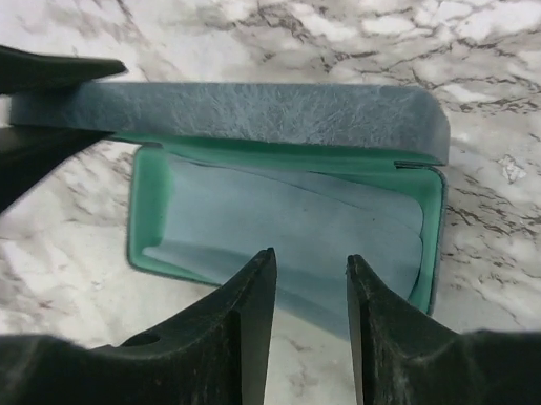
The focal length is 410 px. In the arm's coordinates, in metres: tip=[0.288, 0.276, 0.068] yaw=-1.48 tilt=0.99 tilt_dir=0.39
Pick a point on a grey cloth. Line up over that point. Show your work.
Grey cloth: pixel (228, 214)
Going straight down, the gripper lands at: (357, 257)
Error right in the picture ≈ -0.068 m
Error up in the picture ≈ 0.022 m
Picture right, in the arm's axes = (cos(yaw), sin(yaw)) = (cos(-1.48), sin(-1.48)) = (0.091, -0.996)
Picture up, in the arm's axes = (-sin(yaw), cos(yaw)) = (0.996, 0.091)
Move = error right * picture right + error up * picture up = -0.068 * (0.091, -0.996) + 0.022 * (0.996, 0.091) = (0.016, 0.070) m
Goal = tip + move = (0.288, 0.276) + (0.016, 0.070) = (0.304, 0.346) m
Length of the move = sqrt(0.016^2 + 0.070^2) = 0.072 m
Lined up before moving (within 0.02 m)? 0.072 >= 0.02, so no
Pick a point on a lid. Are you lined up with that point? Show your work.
Lid: pixel (396, 119)
Going straight down, the gripper lands at: (357, 257)
Error right in the picture ≈ 0.043 m
Error up in the picture ≈ 0.040 m
Picture right, in the arm's axes = (cos(yaw), sin(yaw)) = (cos(-1.48), sin(-1.48)) = (0.091, -0.996)
Picture up, in the arm's axes = (-sin(yaw), cos(yaw)) = (0.996, 0.091)
Move = error right * picture right + error up * picture up = 0.043 * (0.091, -0.996) + 0.040 * (0.996, 0.091) = (0.044, -0.039) m
Goal = tip + move = (0.288, 0.276) + (0.044, -0.039) = (0.332, 0.237) m
Length of the move = sqrt(0.044^2 + (-0.039)^2) = 0.059 m
Lined up (within 0.02 m)? 0.059 >= 0.02, so no
